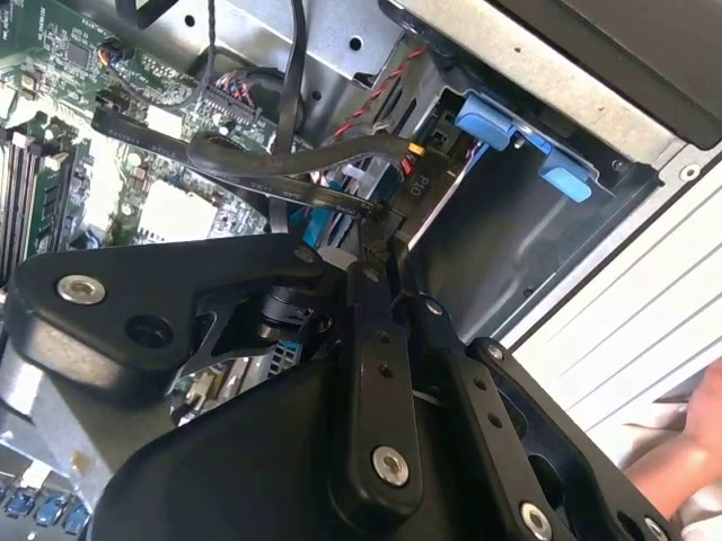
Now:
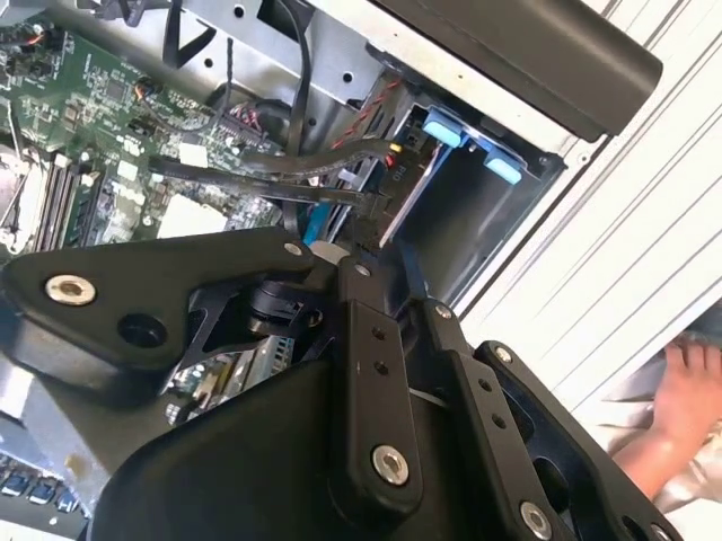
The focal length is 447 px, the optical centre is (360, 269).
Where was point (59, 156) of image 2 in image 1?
[16, 134]
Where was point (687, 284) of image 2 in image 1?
out of view
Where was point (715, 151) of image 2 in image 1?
out of view
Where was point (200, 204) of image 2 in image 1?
[185, 192]
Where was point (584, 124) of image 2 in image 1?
[700, 124]
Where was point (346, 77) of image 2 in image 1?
[354, 43]
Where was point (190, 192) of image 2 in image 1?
[173, 177]
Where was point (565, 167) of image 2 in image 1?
[660, 183]
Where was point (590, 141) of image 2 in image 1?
[704, 148]
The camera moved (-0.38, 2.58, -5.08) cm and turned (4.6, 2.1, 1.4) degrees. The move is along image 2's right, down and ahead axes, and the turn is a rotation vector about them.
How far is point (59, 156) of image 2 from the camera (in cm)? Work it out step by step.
In image 1: (16, 134)
Lens distortion: small
Corrected for the turn = (16, 134) rotated by (-4.6, -2.1, -1.4) degrees = (-6, 178)
Shift in x = -6 - 59 = -65 px
Pixels from centre = -6 - 360 = -366 px
Depth = (focal length · move right - pixels from centre · move ahead) / shift = (447 · (-0.38) - (-366) · (-5.08)) / (-65) = (-169.86 - 1859.28) / (-65) = -2029.14 / (-65) = 31.2 cm
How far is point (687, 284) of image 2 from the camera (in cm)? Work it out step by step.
In image 1: out of view, so can't triangulate
Depth by eye ≈ 40.3 cm
